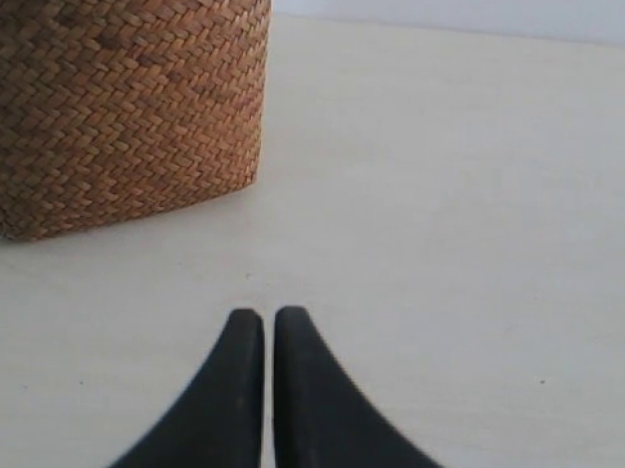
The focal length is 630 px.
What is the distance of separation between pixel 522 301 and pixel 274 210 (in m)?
0.155

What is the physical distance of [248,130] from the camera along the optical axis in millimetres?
384

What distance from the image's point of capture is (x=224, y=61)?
1.086 feet

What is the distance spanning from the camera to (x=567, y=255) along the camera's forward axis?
40.5 centimetres

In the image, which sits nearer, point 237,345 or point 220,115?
point 237,345

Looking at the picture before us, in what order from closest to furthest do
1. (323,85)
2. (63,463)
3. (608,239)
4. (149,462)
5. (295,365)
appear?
(149,462) → (295,365) → (63,463) → (608,239) → (323,85)

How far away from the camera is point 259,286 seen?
13.91 inches

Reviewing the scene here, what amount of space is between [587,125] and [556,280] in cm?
20.1

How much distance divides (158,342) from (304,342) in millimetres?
225

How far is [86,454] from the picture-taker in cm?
26.8

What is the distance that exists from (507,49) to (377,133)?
9.06 inches

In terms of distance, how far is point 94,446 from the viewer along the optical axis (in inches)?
10.68

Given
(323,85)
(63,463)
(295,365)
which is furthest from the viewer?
(323,85)

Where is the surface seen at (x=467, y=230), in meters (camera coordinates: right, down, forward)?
(0.098, -0.003, 0.412)

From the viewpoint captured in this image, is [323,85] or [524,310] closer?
[524,310]

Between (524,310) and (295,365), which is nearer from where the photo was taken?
(295,365)

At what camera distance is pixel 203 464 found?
0.070 meters

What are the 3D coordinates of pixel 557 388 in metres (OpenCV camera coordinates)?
(0.120, 0.076, 0.331)

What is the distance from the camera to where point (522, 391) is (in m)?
0.327

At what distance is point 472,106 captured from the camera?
1.769 ft

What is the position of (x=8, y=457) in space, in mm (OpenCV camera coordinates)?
(-124, 90, 261)

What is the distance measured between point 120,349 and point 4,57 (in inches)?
5.74

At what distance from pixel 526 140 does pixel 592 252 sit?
0.126 metres
